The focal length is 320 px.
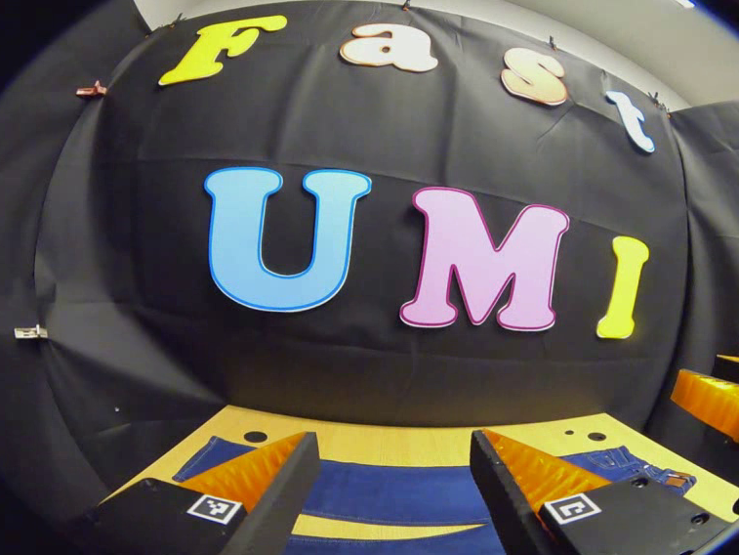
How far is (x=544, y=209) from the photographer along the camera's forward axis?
43.1 centimetres

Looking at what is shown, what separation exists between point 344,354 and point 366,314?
84 millimetres

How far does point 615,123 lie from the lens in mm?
435

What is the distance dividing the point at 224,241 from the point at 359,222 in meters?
0.20

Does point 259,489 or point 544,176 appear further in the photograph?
point 544,176

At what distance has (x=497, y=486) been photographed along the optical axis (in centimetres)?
7.7

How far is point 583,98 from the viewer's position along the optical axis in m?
0.43

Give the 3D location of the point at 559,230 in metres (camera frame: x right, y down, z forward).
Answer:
(0.307, -0.092, 0.435)

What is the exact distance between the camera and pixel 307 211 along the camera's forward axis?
16.41 inches

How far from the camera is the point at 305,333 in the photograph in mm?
454

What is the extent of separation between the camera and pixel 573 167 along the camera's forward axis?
0.44 m

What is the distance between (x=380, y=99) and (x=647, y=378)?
85.5cm

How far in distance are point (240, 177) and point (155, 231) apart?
17.8 cm

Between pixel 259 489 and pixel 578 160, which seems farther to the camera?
pixel 578 160

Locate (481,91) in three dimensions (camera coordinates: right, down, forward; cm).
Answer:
(18.0, -36.2, 41.6)

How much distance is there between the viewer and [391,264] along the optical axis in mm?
436

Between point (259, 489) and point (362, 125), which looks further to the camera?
point (362, 125)

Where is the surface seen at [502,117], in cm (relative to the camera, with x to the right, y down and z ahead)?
(21.2, -30.6, 42.2)

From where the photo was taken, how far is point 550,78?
0.43 m

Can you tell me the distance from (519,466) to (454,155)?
17.51 inches

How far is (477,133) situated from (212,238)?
0.44m
